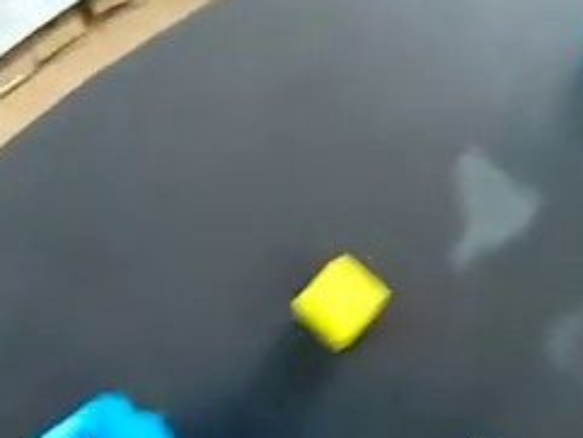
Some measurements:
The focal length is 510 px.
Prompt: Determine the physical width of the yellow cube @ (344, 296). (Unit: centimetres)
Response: About 4.0 centimetres

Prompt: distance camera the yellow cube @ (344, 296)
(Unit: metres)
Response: About 0.241 metres

